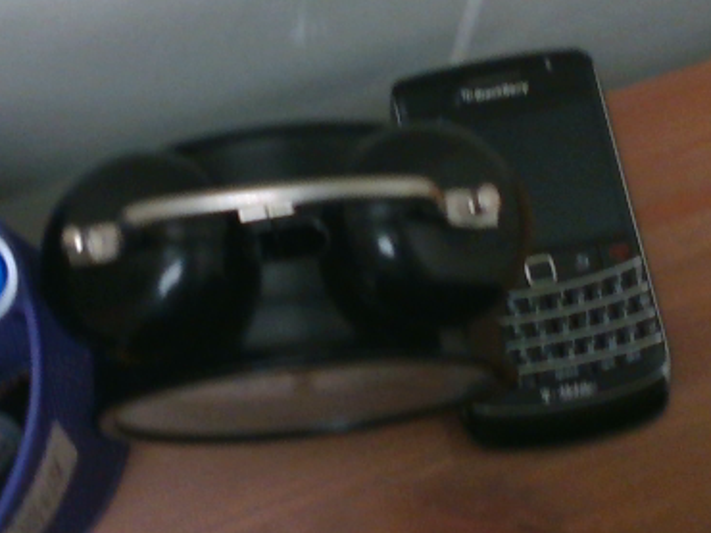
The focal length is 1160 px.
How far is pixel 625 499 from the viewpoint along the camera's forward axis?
300 mm

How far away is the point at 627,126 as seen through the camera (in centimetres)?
31.4

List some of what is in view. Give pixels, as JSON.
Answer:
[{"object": "black twin-bell alarm clock", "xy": [285, 281]}, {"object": "black keypad phone", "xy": [550, 241]}]

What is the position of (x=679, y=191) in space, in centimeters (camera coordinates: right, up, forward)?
(8.6, 2.0, 31.2)

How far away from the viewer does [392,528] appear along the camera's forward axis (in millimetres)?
299

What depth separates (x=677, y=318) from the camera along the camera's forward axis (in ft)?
1.005

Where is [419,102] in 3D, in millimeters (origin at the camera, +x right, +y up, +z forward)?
(17, 42, 300)

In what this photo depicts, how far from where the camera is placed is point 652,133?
1.030ft

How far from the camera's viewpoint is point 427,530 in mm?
299

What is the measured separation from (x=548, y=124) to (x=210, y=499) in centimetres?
13.0

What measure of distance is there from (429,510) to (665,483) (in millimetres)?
60

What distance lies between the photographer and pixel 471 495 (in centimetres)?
30.1

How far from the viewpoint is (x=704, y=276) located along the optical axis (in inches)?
12.14

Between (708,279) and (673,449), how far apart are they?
45 mm
